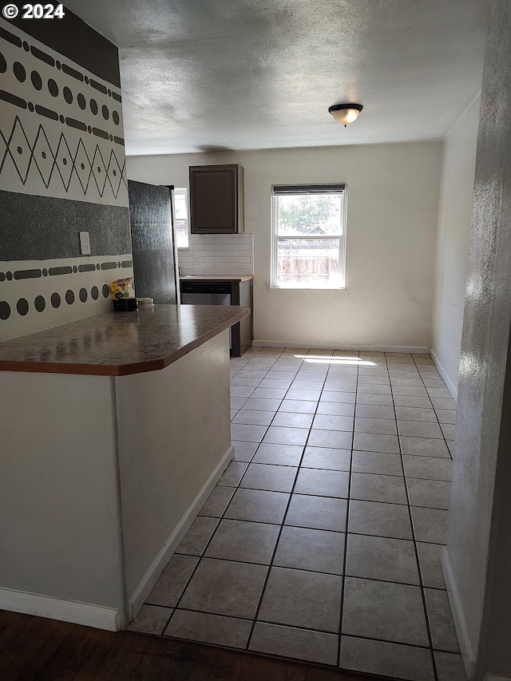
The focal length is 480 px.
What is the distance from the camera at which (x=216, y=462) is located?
2.78 m

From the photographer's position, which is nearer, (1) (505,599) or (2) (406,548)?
(1) (505,599)

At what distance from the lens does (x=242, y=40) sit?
259 cm

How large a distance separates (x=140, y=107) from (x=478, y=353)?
3.41 m

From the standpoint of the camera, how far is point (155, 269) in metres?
3.81

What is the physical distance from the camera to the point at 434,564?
2033mm

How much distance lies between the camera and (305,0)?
2.16 m

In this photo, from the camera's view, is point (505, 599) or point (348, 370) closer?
point (505, 599)

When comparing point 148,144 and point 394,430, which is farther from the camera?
point 148,144

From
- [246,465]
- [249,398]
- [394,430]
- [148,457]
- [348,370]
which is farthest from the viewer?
[348,370]

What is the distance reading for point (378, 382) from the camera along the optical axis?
4.68 metres

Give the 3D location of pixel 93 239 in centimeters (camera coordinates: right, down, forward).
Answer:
(-86, -53, 255)

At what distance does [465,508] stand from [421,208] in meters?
4.51

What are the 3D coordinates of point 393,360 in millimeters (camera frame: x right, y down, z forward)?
(1575, 228, 5500)

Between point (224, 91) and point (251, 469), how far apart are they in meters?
2.65

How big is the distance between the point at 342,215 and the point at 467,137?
1939 mm

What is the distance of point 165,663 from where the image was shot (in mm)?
1564

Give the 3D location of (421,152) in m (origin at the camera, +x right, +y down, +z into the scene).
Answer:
(1.85, -2.10, 5.37)

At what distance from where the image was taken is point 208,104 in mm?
3803

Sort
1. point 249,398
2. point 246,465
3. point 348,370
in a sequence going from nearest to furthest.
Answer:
point 246,465 → point 249,398 → point 348,370

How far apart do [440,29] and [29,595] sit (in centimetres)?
321

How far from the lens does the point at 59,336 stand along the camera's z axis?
6.73ft

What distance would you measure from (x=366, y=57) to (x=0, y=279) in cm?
241
